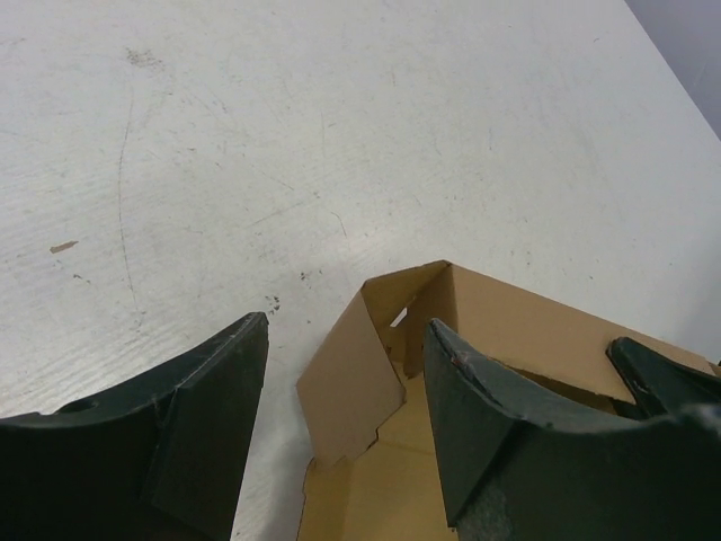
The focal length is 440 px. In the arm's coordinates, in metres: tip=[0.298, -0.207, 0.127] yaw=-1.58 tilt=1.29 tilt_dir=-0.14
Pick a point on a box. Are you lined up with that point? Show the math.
Box: pixel (372, 478)
Spot straight below the gripper: (266, 374)
Gap right in the picture ~ 0.062 m
Gap up in the picture ~ -0.053 m
Picture right, in the arm's axes = (cos(yaw), sin(yaw)) = (cos(-1.58), sin(-1.58)) = (-0.009, -1.000)
Picture up, in the arm's axes = (-sin(yaw), cos(yaw)) = (1.000, -0.009)
Move = gap right * picture right + gap up * picture up = 0.062 * (-0.009, -1.000) + (-0.053) * (1.000, -0.009) = (-0.054, -0.062) m
Target = tip + move = (0.298, -0.207) + (-0.054, -0.062) = (0.244, -0.269) m
Length of the move = sqrt((-0.054)**2 + (-0.062)**2) = 0.082 m
Lined up (within 0.02 m)? 0.082 >= 0.02, so no
